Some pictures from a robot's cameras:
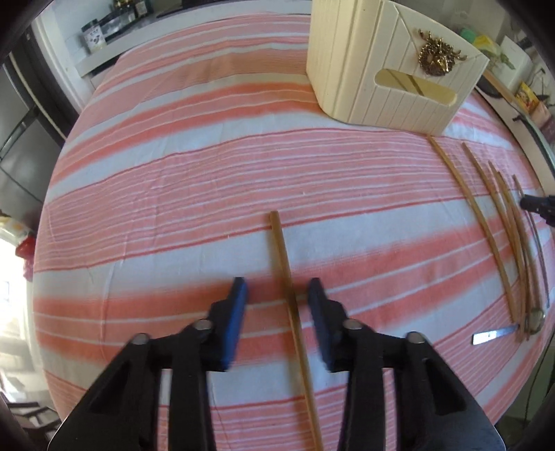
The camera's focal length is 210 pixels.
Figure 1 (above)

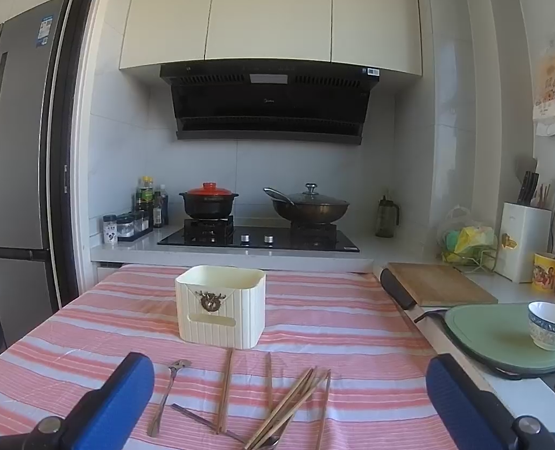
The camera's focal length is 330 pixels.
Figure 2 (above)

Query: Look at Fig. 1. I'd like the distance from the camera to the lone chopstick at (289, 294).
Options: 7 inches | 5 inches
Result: 5 inches
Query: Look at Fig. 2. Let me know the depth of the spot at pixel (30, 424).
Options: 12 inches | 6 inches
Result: 12 inches
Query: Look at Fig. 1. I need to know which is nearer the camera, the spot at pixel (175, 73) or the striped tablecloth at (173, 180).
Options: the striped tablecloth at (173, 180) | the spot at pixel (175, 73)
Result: the striped tablecloth at (173, 180)
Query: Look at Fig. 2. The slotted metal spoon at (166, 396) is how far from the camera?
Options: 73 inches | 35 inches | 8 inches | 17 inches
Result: 17 inches
